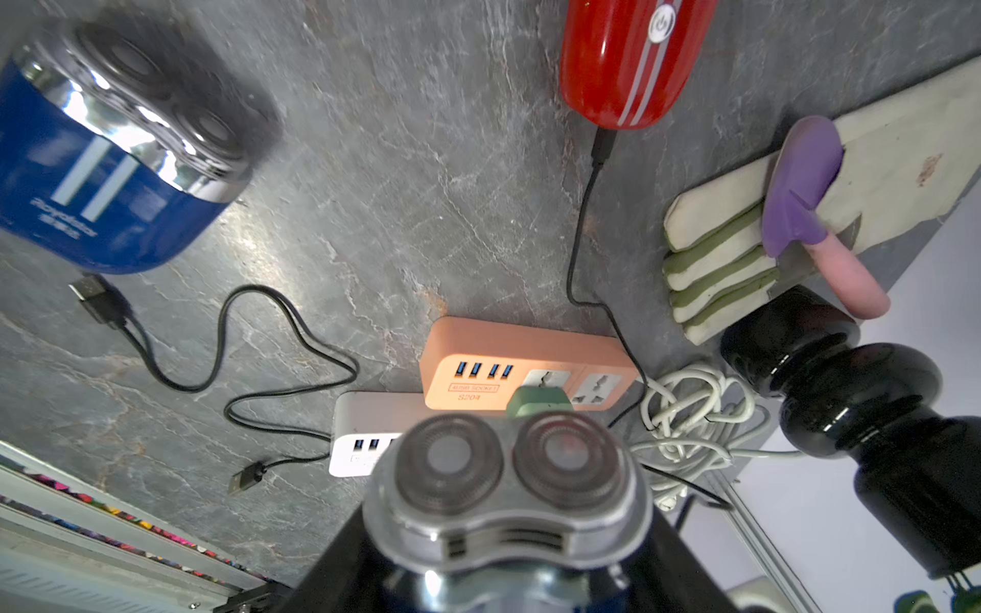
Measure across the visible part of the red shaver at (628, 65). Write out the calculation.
Physical size ≈ 5.2 cm
Edge pixels: (560, 65), (694, 65)
Apparent size = 694 − 560 = 134 px
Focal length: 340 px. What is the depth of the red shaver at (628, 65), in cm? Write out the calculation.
Depth = focal length × physical size / apparent size = 340 × 5.2 / 134 = 13.2 cm
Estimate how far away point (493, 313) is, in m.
0.23
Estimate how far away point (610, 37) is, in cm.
12.3
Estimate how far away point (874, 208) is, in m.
0.26
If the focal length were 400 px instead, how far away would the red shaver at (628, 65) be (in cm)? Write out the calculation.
Depth = focal length × physical size / apparent size = 400 × 5.2 / 134 = 15.5 cm
